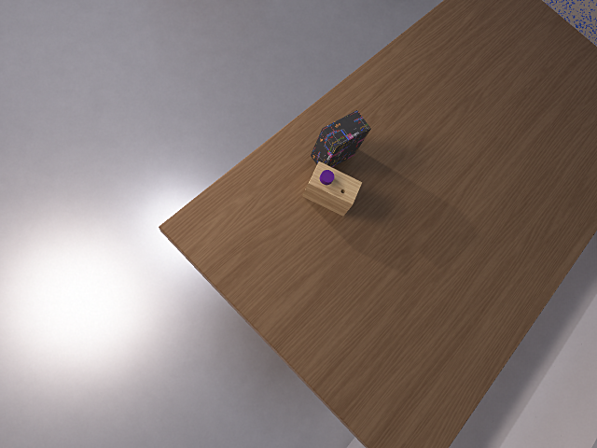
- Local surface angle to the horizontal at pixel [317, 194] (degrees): 90
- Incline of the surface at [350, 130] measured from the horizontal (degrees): 0
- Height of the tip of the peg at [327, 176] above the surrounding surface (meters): 0.011
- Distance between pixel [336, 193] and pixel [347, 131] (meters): 0.107
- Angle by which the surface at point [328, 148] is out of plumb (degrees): 0
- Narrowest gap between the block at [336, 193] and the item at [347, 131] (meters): 0.014
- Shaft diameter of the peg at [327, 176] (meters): 0.023
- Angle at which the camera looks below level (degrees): 69
